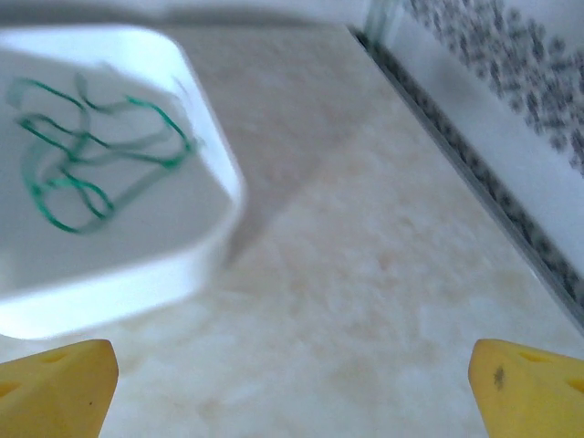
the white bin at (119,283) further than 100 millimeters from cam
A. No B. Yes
B

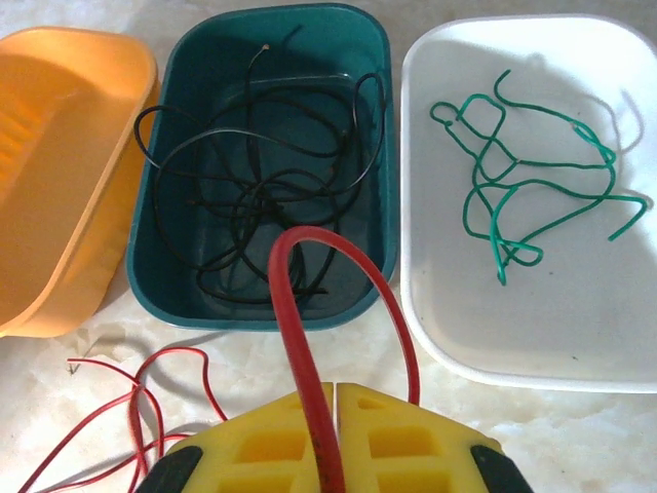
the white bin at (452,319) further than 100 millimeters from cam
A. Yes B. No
A

